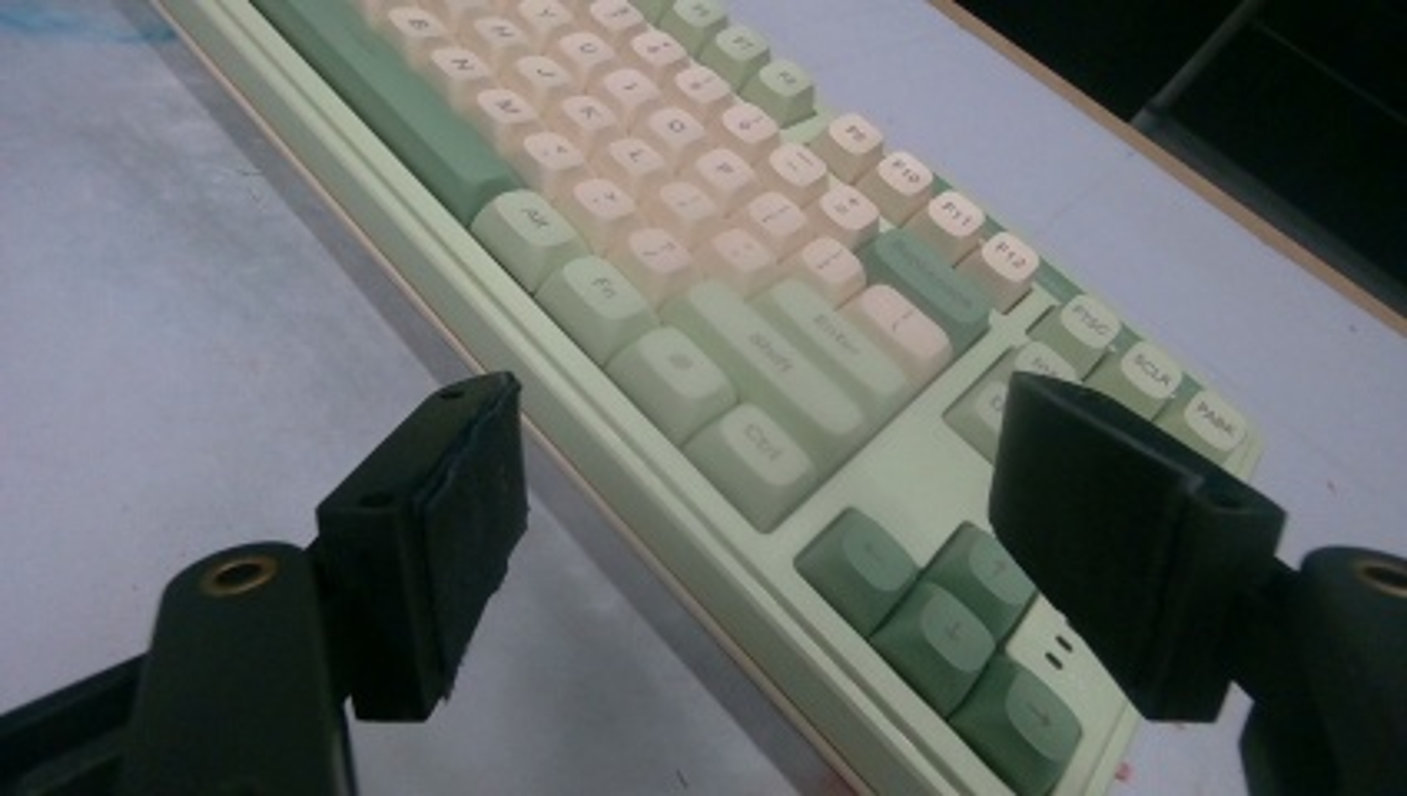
Question: With the Ctrl key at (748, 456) as the fixed target, is the keyboard at (764, 310) moved down or up in the image?
(A) up
(B) down
Answer: B

Question: Is the Ctrl key too wide to grasp if the fingers open to 4.6 cm?
(A) No
(B) Yes
Answer: A

Question: In the photo, does the keyboard at (764, 310) lie right or left of the green spacebar?
(A) left
(B) right
Answer: B

